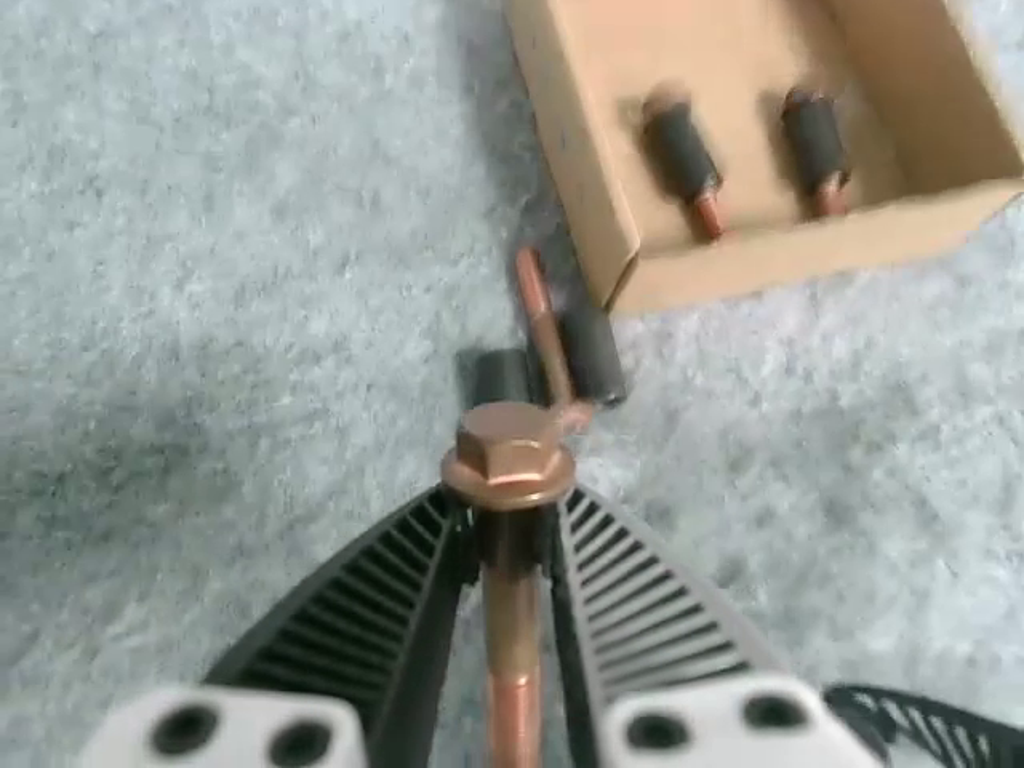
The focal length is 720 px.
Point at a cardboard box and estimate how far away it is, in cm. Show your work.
Location: (936, 159)
Edges: (549, 161), (991, 80)
Apparent size = sqrt((991 - 549)**2 + (161 - 80)**2) = 449 px
True size ~ 16.0 cm
Distance from the camera = focal length * true size / apparent size = 720 * 16.0 / 449 = 25.7 cm
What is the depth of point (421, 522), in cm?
11.7
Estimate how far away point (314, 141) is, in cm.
27.9
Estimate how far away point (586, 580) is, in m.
0.099
